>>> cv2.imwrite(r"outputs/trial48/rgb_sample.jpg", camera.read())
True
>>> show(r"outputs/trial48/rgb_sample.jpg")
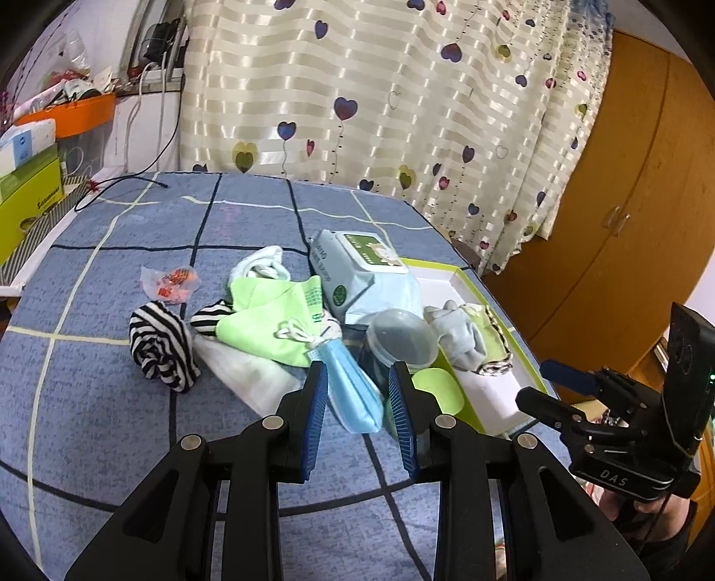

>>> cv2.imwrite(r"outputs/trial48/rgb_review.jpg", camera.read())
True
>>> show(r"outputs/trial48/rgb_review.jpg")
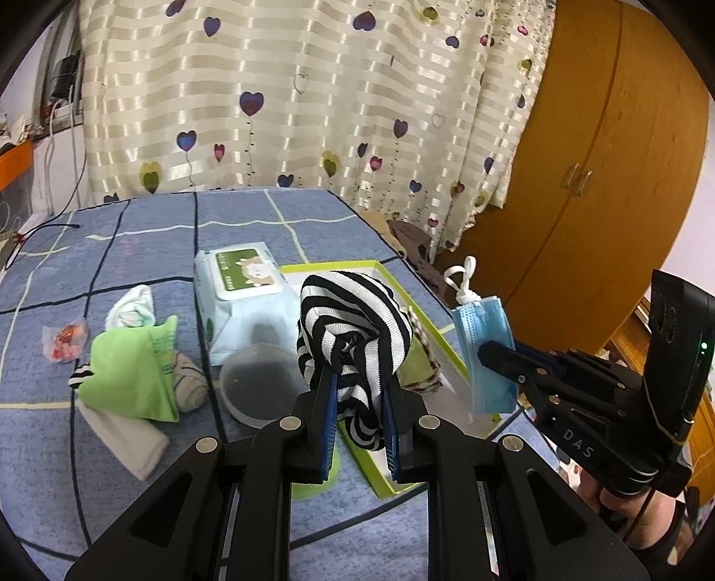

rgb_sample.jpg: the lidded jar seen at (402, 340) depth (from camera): 25 cm
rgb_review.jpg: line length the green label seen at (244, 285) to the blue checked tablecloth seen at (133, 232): 32 cm
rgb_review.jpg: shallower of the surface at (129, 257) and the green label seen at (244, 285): The green label seen at (244, 285)
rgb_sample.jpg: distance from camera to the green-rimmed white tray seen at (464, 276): 45 cm
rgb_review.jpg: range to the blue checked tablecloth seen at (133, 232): 35 cm
